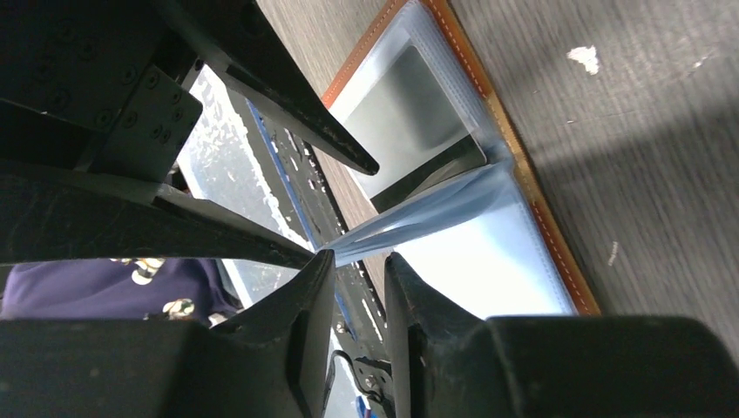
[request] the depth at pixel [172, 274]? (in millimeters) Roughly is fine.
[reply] 1020
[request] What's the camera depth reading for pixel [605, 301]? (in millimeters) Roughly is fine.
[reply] 135
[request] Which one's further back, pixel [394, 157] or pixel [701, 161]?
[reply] pixel [394, 157]
